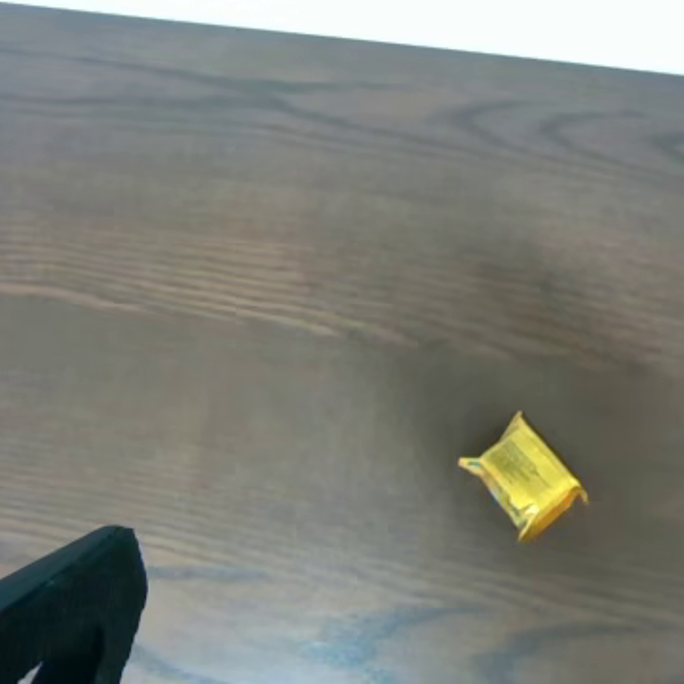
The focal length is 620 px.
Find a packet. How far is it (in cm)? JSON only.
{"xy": [521, 472], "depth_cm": 41.2}
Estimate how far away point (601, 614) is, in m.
0.398
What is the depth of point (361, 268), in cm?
51.5
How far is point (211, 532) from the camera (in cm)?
41.7
